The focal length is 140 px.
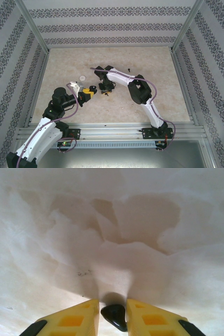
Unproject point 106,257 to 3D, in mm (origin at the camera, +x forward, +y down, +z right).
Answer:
(79, 2, -3)

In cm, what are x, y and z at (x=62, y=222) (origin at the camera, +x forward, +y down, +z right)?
(7.2, -1.6, -2.6)

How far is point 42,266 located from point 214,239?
99 millimetres

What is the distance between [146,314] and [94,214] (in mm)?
57

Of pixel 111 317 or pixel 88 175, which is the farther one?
pixel 111 317

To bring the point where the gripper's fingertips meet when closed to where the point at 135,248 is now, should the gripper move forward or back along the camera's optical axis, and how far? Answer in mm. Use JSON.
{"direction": "back", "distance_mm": 20}

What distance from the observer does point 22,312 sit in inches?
4.70

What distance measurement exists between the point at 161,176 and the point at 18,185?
0.216 ft

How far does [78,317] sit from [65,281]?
0.101ft

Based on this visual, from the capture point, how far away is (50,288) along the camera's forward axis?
3.88 inches

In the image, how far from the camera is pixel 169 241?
0.227ft

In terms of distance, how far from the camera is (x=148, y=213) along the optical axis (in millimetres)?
64

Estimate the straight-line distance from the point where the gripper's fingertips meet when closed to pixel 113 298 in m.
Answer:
0.005

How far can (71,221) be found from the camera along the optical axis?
0.232 feet

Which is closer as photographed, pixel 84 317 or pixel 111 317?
pixel 84 317

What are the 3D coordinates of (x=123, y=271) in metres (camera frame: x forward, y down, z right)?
(0.082, 0.011, 0.007)

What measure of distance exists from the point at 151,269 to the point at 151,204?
0.118 feet

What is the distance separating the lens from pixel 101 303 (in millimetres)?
100

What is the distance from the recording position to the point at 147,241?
0.231 ft

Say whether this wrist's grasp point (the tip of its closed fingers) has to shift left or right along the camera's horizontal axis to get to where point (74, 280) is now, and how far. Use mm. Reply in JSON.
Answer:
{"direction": "left", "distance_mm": 26}

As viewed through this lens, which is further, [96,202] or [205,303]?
[205,303]

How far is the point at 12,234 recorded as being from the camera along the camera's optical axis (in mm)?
79

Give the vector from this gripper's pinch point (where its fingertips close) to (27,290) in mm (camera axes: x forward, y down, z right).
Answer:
(10, -7, -65)

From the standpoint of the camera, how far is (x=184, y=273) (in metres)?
0.08

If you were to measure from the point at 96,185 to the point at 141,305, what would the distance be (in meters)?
0.07
